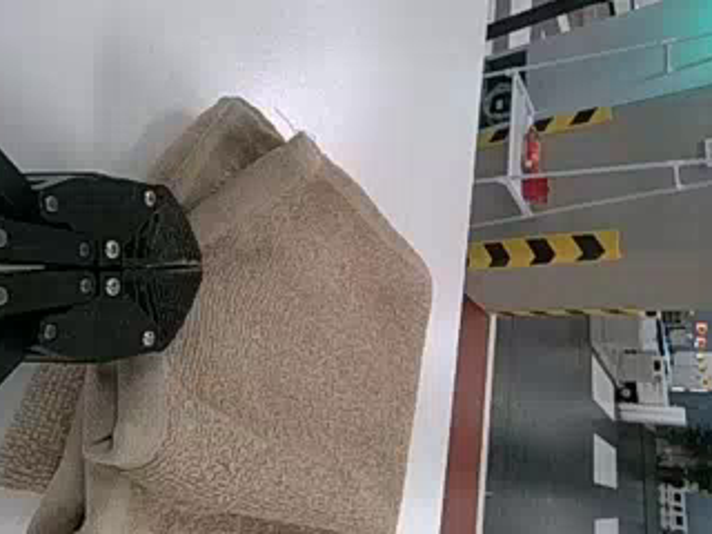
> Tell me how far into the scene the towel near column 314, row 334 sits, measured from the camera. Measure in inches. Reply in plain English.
Seen from the camera, the towel near column 314, row 334 lies at a depth of 10.9 in.
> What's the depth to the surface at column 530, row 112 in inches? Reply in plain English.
Seen from the camera, the surface at column 530, row 112 lies at a depth of 82.1 in.
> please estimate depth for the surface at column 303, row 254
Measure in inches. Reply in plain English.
The surface at column 303, row 254 appears at a camera distance of 10.8 in.
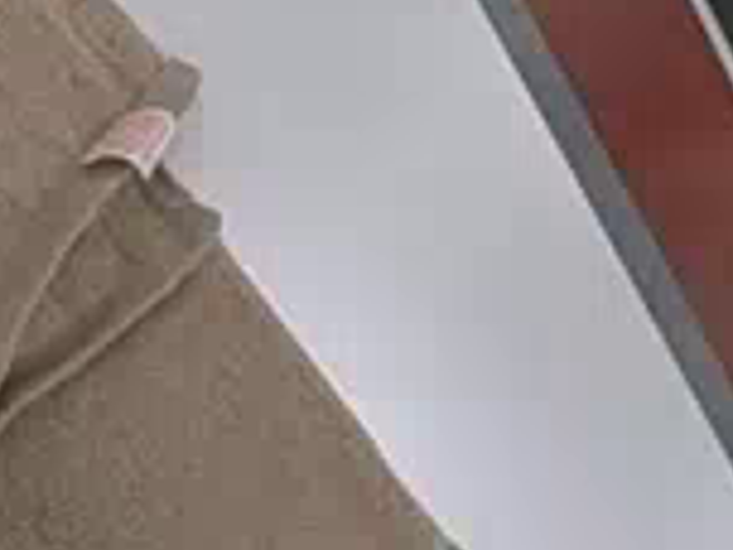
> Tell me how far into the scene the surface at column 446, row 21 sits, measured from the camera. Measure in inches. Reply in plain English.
Seen from the camera, the surface at column 446, row 21 lies at a depth of 20.3 in.
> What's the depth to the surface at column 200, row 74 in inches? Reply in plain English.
Seen from the camera, the surface at column 200, row 74 lies at a depth of 15.0 in.
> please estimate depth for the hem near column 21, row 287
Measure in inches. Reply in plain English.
The hem near column 21, row 287 appears at a camera distance of 11.5 in.
